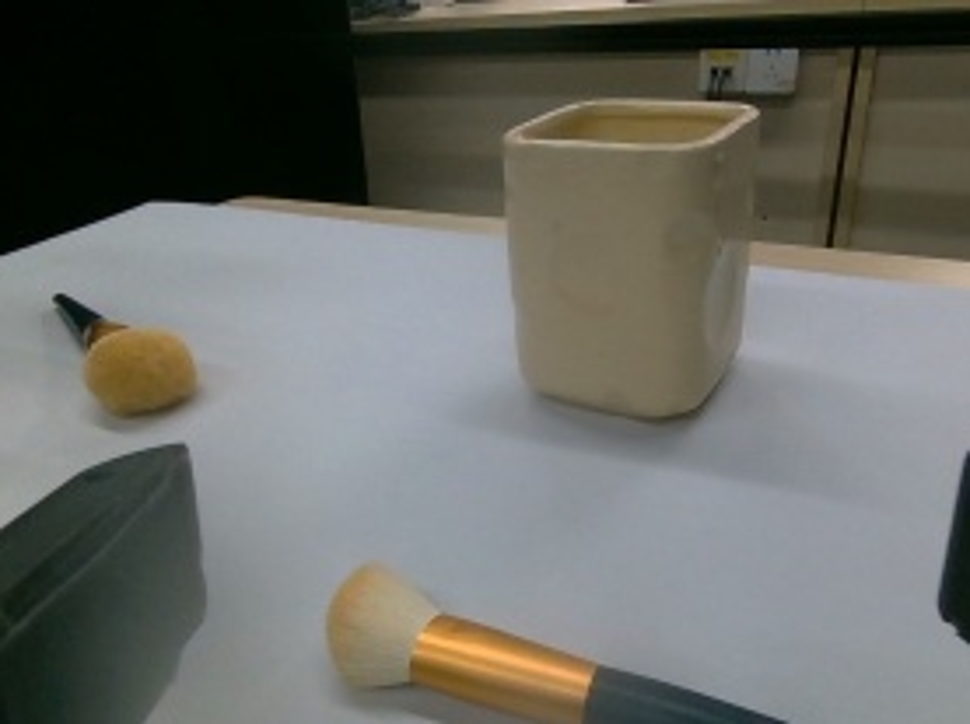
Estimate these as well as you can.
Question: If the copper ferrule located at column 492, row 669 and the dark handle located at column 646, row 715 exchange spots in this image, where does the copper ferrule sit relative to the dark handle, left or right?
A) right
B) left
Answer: A)

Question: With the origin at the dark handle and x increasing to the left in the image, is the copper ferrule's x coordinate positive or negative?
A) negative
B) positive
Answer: B)

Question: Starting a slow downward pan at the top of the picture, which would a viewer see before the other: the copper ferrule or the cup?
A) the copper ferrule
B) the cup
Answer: B)

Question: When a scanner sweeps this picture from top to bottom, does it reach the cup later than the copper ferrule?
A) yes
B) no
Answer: B)

